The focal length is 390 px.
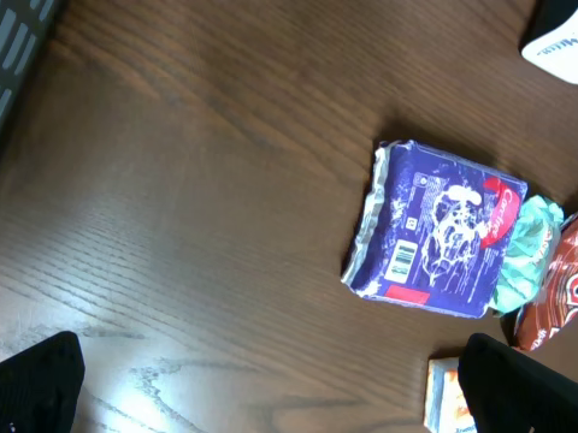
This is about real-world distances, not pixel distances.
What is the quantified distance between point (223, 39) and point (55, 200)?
0.589ft

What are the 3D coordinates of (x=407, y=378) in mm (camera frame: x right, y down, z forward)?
(117, 161, 393)

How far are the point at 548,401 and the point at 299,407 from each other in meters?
0.333

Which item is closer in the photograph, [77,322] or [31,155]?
[31,155]

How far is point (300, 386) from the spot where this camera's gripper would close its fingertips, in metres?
0.295

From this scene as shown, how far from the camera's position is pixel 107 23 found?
0.282 metres

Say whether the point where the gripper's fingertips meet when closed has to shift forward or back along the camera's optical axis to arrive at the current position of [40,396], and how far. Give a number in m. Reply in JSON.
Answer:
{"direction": "back", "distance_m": 0.018}

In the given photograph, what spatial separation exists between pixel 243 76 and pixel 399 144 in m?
0.135

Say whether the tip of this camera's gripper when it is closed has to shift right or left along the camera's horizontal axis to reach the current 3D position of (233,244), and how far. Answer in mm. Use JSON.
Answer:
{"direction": "left", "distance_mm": 42}

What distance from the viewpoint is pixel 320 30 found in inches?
12.82

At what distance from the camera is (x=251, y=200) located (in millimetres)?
328

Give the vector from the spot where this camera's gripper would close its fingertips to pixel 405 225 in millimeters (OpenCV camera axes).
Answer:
(94, -27, 210)

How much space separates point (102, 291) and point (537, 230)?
0.379m

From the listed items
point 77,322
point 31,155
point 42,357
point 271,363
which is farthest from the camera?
point 271,363

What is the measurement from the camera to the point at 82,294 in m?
0.300

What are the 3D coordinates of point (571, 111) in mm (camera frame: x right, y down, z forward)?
(284, -106, 405)

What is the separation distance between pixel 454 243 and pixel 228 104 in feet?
0.694

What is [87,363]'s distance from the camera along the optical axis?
1.008ft

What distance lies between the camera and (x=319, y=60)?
1.078 feet

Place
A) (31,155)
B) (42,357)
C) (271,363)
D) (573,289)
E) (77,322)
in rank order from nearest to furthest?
1. (42,357)
2. (31,155)
3. (77,322)
4. (271,363)
5. (573,289)

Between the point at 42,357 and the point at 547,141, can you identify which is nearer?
the point at 42,357

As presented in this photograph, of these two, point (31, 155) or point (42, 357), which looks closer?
point (42, 357)

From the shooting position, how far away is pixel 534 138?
39.7 cm

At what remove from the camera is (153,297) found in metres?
0.316

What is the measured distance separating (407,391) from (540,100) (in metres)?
0.316

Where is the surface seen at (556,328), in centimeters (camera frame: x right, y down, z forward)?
(25.6, 10.8, 38.4)

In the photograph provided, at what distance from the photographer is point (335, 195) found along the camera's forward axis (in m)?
0.348
